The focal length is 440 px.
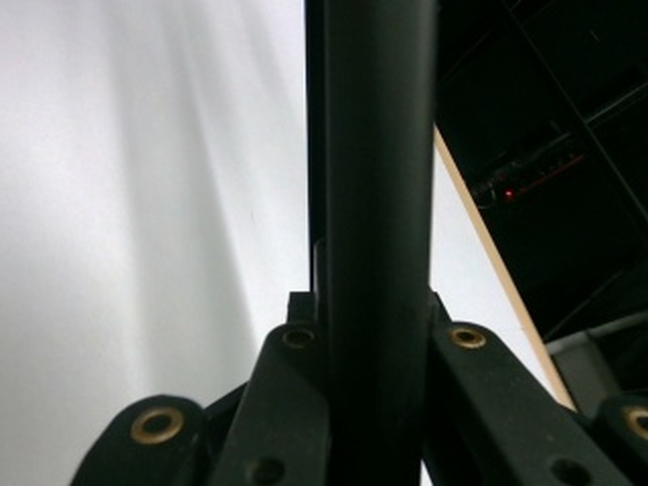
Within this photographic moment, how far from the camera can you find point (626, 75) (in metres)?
1.453

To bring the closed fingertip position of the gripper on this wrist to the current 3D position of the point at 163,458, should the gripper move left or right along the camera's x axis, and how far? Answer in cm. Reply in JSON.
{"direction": "left", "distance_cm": 2.7}

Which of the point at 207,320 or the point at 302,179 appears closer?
the point at 207,320

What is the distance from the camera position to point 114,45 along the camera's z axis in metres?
0.223

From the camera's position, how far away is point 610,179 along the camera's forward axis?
3.308 ft

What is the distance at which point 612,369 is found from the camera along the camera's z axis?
62.20 inches

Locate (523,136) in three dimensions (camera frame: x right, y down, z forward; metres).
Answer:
(0.687, -0.367, 1.515)

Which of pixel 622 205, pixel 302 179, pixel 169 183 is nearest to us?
pixel 169 183

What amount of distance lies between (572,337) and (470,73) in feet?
3.234

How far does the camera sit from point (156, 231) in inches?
7.29

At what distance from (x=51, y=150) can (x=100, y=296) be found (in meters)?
0.063

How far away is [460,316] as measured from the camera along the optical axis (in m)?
0.338

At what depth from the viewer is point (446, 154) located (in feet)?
1.930

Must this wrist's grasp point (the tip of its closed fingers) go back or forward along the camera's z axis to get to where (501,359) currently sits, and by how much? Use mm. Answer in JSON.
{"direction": "back", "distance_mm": 44}

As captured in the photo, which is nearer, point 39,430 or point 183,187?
point 39,430

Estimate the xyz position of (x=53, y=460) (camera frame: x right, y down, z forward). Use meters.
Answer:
(-0.076, 0.062, 0.123)

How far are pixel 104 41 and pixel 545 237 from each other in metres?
1.801

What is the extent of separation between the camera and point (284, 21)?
1.270ft

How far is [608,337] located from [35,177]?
1.724m

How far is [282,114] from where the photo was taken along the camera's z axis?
1.004 ft

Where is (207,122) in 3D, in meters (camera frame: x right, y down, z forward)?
(-0.065, -0.067, 0.244)

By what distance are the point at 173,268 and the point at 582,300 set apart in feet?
6.019

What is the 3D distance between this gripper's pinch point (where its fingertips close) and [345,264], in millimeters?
57

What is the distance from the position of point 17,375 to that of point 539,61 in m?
1.272

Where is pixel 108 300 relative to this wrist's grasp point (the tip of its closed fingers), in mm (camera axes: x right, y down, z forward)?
(-85, 14, 44)

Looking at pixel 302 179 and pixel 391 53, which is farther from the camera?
pixel 302 179

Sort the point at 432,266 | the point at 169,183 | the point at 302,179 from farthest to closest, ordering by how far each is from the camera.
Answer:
the point at 432,266, the point at 302,179, the point at 169,183
